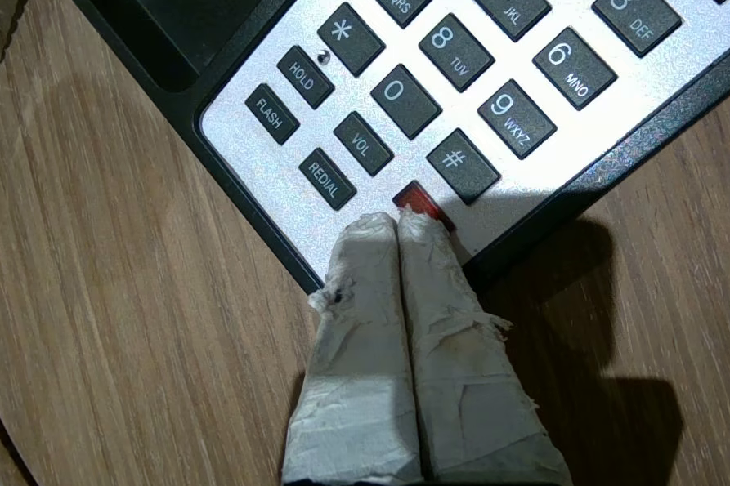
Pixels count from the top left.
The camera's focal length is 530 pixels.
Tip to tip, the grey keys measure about 15 millimetres.
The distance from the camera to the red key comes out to 126 millimetres.
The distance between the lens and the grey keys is 118 millimetres.
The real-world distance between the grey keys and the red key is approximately 35 millimetres.
